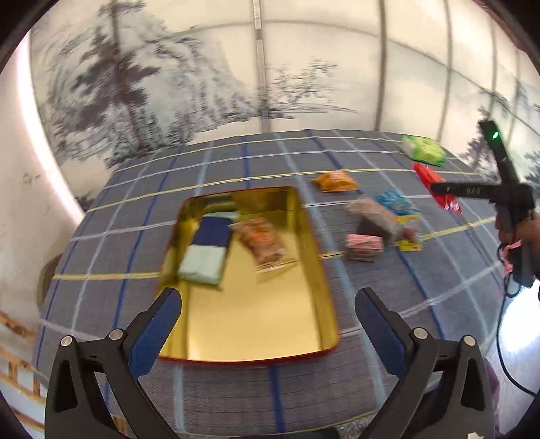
Prompt: What's the z-distance of the checked tablecloth at pixel (x=236, y=162) from the camera?
Response: 48.5 cm.

Prompt: How far is the spot at (x=406, y=162) from me, looking through this camera?
Response: 47.7 cm.

Prompt: Estimate depth: the gold tin at pixel (x=297, y=270).
Response: 26.3 cm.

Prompt: closer one? the spot at (x=240, y=344) / the spot at (x=320, y=210)
Response: The spot at (x=240, y=344).

Prompt: From this vantage point, how far off is the spot at (x=197, y=279)?
Response: 24.6 cm.

Prompt: Who is nearer to the camera, the spot at (x=115, y=314) or the spot at (x=362, y=151)?
Response: The spot at (x=115, y=314).

